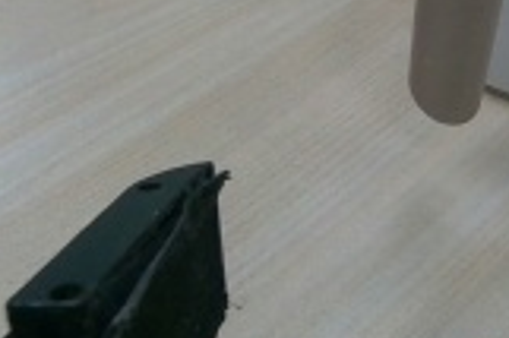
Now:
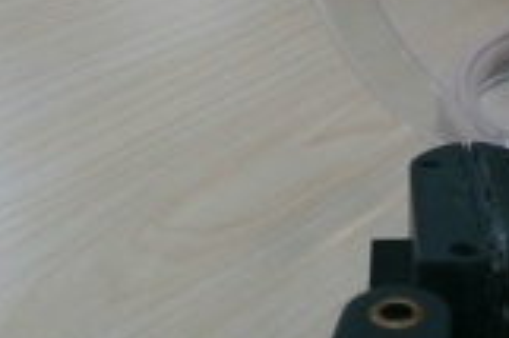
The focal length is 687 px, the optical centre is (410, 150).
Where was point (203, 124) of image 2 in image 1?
out of view
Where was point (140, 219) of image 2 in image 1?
out of view
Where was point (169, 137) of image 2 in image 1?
out of view
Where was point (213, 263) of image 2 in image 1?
out of view
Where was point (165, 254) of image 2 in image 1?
out of view
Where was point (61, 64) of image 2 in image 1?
out of view
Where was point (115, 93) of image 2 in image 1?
out of view
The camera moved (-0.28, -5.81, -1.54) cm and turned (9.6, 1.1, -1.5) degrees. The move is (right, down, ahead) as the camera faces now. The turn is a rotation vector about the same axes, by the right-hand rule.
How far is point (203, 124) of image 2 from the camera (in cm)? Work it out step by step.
Match in image 1: out of view, so can't triangulate
Estimated depth ≈ 29.2 cm
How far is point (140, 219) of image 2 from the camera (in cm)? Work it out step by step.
Match in image 1: out of view, so can't triangulate
Estimated depth ≈ 24.9 cm
